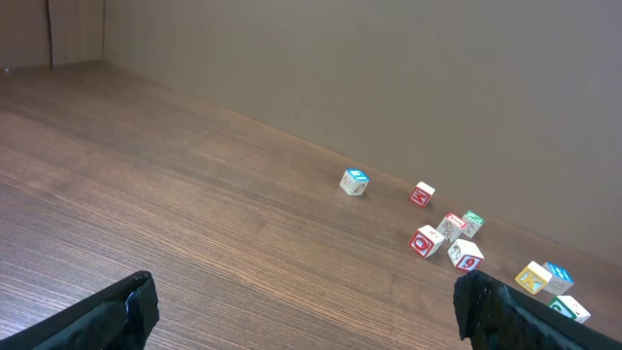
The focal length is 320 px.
Which side would I find the white cube @ x=355, y=180 on relative to my fingers, left or right?
Right
how far is the white cube @ x=355, y=180 in front of gripper along the direction its pointing
About 37.3 cm
